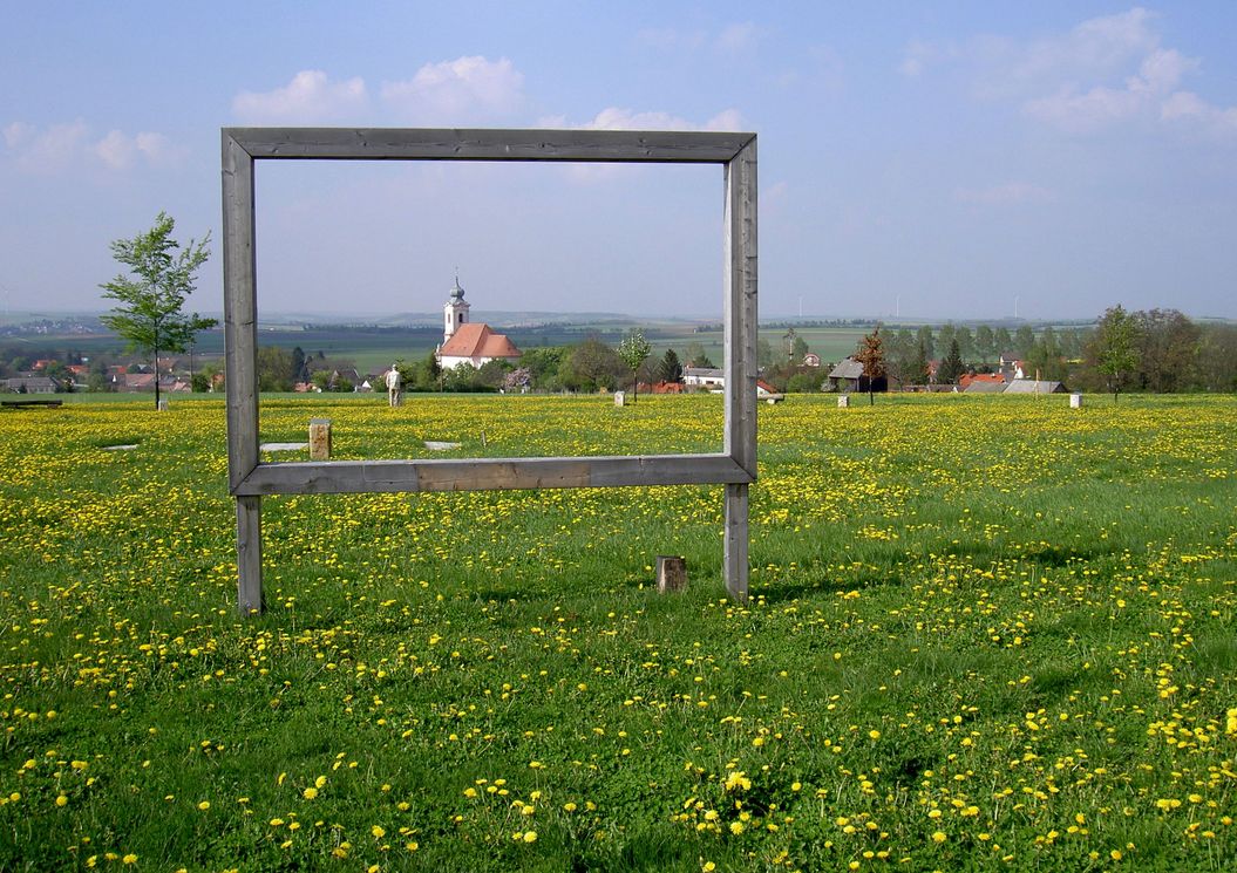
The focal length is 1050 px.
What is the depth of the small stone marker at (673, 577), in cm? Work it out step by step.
Opposite edges: (671, 555), (671, 592)
Actual size across the line of sight ≈ 30.2 cm
Apparent size = 592 - 555 = 37 px
Depth = focal length * actual size / apparent size = 1050 * 30.2 / 37 = 857.0 cm
